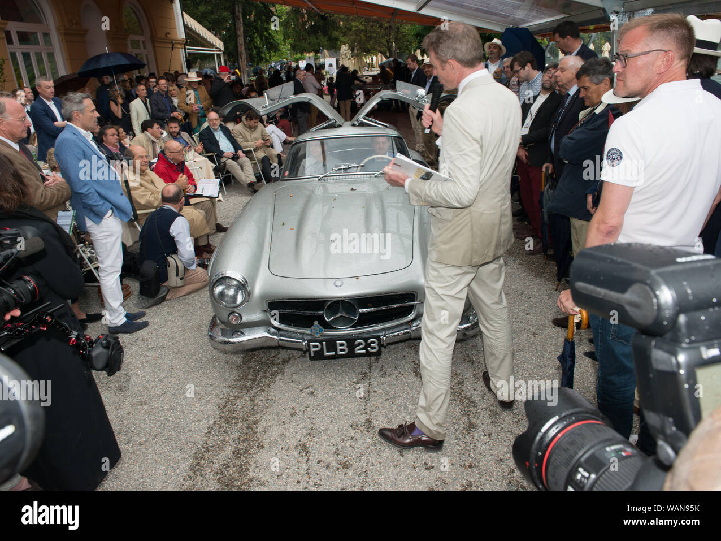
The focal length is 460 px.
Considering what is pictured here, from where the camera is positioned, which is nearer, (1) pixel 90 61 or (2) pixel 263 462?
(2) pixel 263 462

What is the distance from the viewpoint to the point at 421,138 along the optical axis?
10.5m

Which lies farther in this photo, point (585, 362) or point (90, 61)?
point (90, 61)

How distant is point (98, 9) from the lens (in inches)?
558

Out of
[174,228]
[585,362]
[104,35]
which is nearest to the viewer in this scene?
[585,362]

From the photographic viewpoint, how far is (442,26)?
7.24 feet

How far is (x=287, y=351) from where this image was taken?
12.5 ft

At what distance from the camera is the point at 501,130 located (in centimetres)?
221

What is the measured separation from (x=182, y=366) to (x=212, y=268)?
0.88 m

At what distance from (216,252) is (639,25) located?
298 cm

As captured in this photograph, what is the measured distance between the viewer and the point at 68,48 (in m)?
12.8

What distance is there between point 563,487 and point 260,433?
2104 millimetres

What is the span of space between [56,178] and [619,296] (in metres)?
4.67

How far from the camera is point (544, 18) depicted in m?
8.20

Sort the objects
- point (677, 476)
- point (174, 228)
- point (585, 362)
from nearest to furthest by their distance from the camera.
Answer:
point (677, 476) < point (585, 362) < point (174, 228)

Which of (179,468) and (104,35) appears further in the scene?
(104,35)

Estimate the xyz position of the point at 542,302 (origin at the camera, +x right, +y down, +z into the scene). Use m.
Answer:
(1.67, 0.29, 4.24)

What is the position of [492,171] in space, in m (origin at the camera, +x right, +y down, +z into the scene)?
(0.65, -0.49, 2.29)

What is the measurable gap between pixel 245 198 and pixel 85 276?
3.93m

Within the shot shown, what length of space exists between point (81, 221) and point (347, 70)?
13.5 m

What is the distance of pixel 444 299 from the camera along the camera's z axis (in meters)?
2.39

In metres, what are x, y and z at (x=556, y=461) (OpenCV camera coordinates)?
(0.49, 0.48, 1.16)

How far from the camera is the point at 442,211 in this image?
2.34 meters
